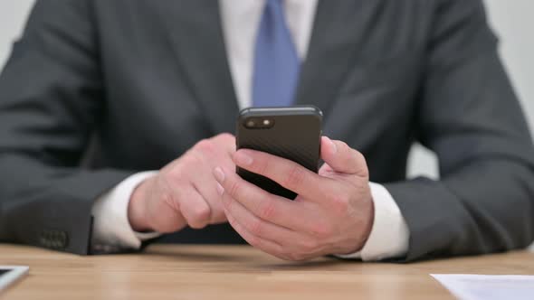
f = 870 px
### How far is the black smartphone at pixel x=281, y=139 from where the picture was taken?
27.2 in from the camera.

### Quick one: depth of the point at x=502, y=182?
It's roughly 36.8 in from the lens.

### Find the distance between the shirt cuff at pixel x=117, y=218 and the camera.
Approximately 33.7 in.

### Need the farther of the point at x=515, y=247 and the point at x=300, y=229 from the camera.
The point at x=515, y=247 lies farther out.

